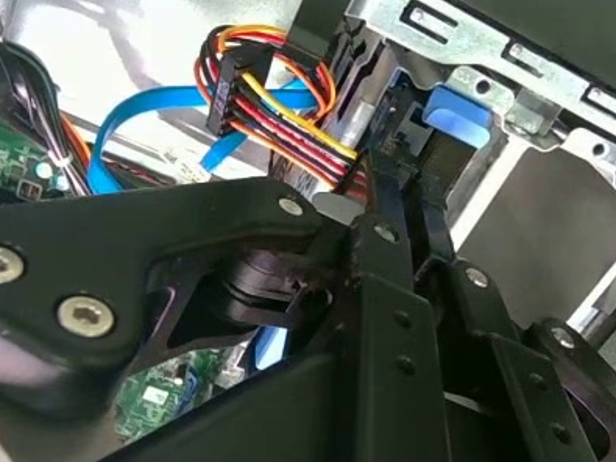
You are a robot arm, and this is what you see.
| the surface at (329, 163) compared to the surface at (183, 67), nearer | surface at (329, 163) |
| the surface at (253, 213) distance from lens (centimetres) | 10.9 |
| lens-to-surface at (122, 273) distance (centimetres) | 8.2 |
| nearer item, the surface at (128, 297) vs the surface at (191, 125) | surface at (128, 297) |
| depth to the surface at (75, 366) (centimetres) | 6.8 |
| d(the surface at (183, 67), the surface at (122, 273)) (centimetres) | 24.2 |
